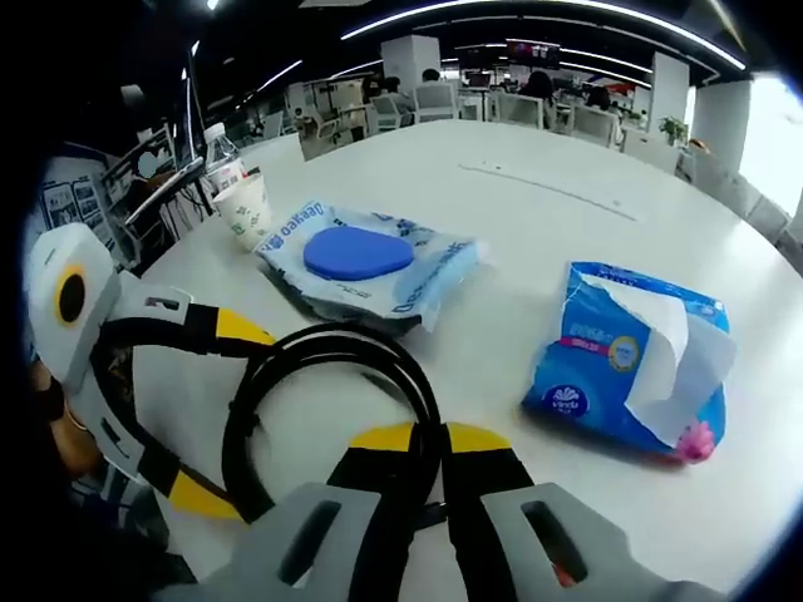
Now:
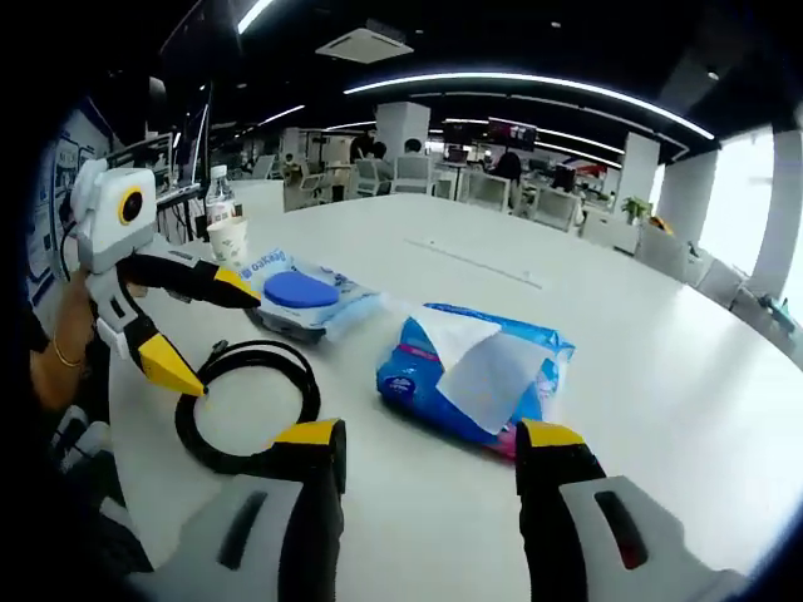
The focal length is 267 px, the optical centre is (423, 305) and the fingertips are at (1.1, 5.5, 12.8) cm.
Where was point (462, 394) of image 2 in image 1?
[649, 404]
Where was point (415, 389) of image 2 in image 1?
[588, 404]
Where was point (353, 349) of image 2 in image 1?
[459, 332]
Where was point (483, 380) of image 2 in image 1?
[671, 383]
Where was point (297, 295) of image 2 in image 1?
[354, 261]
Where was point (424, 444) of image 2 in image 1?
[582, 462]
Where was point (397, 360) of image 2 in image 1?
[558, 363]
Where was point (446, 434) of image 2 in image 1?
[607, 444]
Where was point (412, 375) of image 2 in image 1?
[578, 382]
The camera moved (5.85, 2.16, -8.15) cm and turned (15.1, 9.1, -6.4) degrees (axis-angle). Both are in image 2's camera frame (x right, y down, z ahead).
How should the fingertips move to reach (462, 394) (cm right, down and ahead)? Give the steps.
Same point in image 1: (649, 404)
Lens distortion: too large to triangulate
Estimated depth ≈ 16.3 cm
Right of the camera ≈ 2.5 cm
Down from the camera ≈ 5.7 cm
Offset = (right, down, depth) − fingertips = (2.5, 5.7, 16.3) − (1.1, 5.5, 12.8) = (1.4, 0.2, 3.5) cm
Between the fingers? no
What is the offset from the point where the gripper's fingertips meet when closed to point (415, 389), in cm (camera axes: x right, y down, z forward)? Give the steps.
Same point in image 1: (588, 404)
Lens distortion: too large to triangulate
Estimated depth ≈ 17.4 cm
Right of the camera ≈ -0.5 cm
Down from the camera ≈ 5.7 cm
Offset = (right, down, depth) − fingertips = (-0.5, 5.7, 17.4) − (1.1, 5.5, 12.8) = (-1.6, 0.2, 4.6) cm
Between the fingers? no
